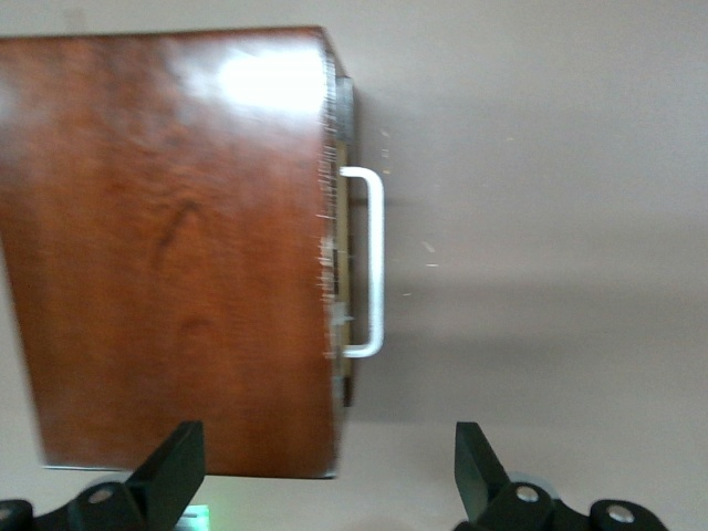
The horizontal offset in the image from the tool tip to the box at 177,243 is 12.4 centimetres left.
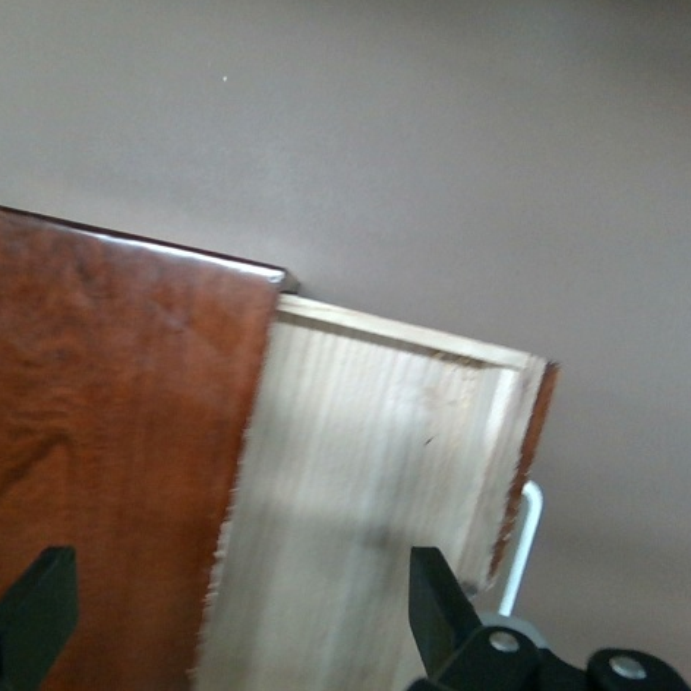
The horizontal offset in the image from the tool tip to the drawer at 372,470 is 7.4 centimetres right.
